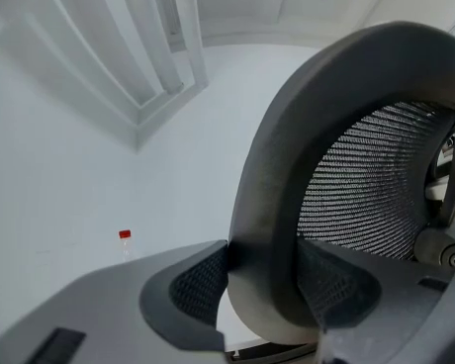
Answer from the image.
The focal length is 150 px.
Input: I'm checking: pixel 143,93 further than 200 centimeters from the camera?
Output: No
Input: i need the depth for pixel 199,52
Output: 70.5 centimeters
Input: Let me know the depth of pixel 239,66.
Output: 100.3 centimeters
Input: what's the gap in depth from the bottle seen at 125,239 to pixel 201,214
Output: 43.5 centimeters
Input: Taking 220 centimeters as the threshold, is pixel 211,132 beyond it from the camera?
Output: No
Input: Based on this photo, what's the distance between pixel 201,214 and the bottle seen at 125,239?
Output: 45.6 centimeters
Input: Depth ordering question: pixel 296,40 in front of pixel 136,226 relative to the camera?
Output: No
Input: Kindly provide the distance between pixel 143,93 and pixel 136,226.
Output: 90.2 centimeters
